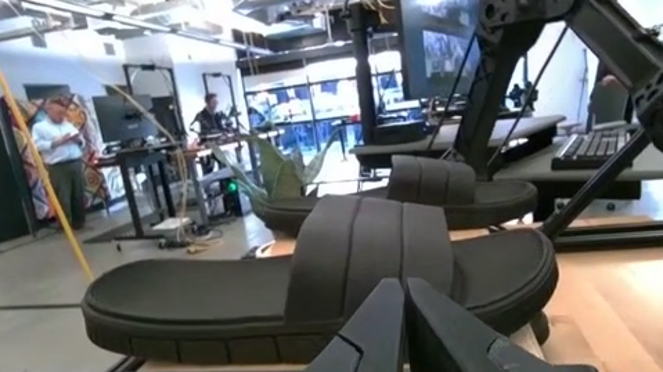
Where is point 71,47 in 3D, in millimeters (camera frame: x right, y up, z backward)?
(-2913, 1547, -5280)

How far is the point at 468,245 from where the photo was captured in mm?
264

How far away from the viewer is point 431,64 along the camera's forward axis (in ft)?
3.950

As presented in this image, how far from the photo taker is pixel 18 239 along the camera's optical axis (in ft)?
17.033

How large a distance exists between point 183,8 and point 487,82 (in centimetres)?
528.6

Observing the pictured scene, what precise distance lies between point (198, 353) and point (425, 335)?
16.5cm

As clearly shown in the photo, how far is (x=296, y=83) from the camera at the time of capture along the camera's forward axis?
5.081 metres

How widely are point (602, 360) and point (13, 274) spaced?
4725 mm

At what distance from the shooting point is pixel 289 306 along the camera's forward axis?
0.659ft

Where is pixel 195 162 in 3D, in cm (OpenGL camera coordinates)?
(-137.8, 23.4, -469.1)

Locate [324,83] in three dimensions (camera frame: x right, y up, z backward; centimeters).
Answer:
(-6.6, 111.8, -501.3)

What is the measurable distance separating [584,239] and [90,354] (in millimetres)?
2460

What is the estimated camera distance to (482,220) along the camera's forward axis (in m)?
0.379

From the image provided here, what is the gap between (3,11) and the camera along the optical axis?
493.5 centimetres

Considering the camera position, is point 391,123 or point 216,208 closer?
point 391,123

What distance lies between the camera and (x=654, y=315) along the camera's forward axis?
456 mm

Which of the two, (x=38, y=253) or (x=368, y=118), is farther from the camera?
(x=38, y=253)

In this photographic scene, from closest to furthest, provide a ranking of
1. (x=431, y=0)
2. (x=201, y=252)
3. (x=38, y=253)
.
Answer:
1. (x=431, y=0)
2. (x=201, y=252)
3. (x=38, y=253)

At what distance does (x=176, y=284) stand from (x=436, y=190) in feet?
0.753

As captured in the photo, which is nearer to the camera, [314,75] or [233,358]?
[233,358]

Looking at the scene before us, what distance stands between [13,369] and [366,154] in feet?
7.402

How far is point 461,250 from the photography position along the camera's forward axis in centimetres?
26.1

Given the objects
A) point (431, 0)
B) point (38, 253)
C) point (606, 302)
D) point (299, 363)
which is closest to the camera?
point (299, 363)
